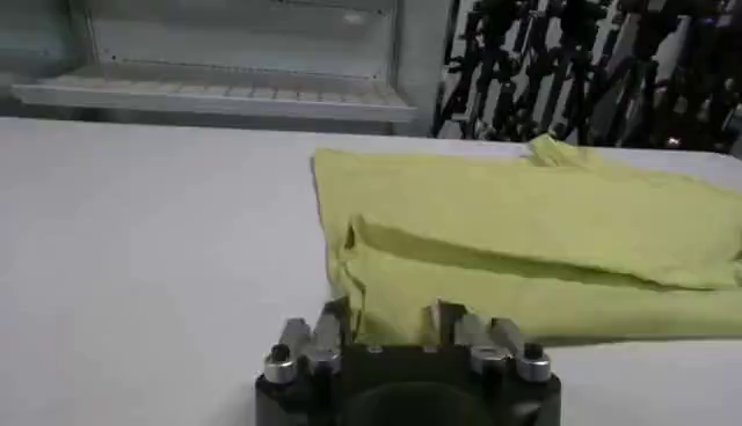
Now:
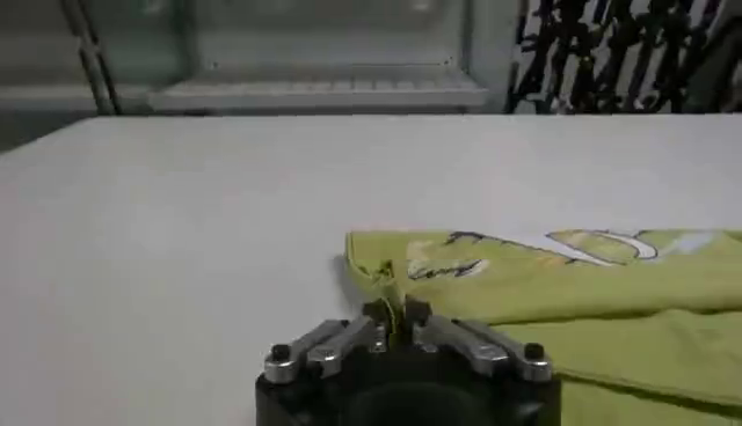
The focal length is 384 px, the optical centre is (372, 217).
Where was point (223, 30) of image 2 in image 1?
[125, 19]
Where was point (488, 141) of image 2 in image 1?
[418, 171]
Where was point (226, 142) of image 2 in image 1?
[102, 158]
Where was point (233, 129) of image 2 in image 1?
[116, 140]
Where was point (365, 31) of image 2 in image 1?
[291, 37]
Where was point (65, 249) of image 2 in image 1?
out of view
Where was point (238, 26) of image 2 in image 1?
[144, 16]
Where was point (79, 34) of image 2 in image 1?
out of view
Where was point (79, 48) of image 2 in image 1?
out of view
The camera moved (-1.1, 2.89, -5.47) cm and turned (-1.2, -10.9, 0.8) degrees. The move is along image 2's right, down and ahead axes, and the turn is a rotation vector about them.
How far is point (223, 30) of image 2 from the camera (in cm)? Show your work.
Match in image 1: (125, 19)
Lens distortion: small
Without the rotation = (125, 19) rotated by (1.2, 10.9, -0.8) degrees = (214, 31)
Disparity in x = 214 - 223 = -9 px, too small to triangulate
Depth by eye ≈ 123.0 cm
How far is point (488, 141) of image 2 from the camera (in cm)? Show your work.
Match in image 1: (418, 171)
Lens distortion: small
Without the rotation = (418, 171) rotated by (1.2, 10.9, -0.8) degrees = (494, 159)
Disparity in y = 159 - 141 = 18 px
Pixels from centre = 159 - 217 = -58 px
Depth = (focal length × move down - pixels from centre × move ahead) / disparity = (384 × 2.89 - (-58) × (-5.47)) / 18 = (1109.76 - 317.26) / 18 = 792.5 / 18 = 44.0 cm
